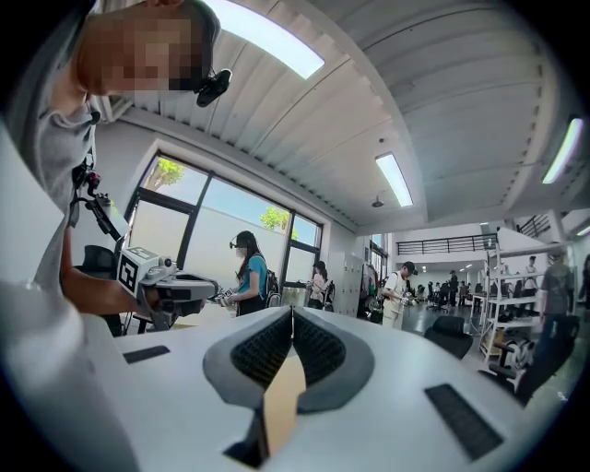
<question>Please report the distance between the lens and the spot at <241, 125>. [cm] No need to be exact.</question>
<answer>It's roughly 144 cm from the lens.</answer>
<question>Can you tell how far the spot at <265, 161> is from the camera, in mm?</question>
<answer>The depth is 2083 mm.</answer>
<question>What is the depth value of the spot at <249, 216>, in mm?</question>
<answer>I'd estimate 2356 mm.</answer>
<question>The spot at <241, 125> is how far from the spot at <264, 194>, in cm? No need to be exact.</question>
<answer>They're about 122 cm apart.</answer>
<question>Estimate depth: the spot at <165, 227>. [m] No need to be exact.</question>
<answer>I'd say 1.56 m.</answer>
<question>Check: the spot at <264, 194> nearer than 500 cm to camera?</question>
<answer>yes</answer>
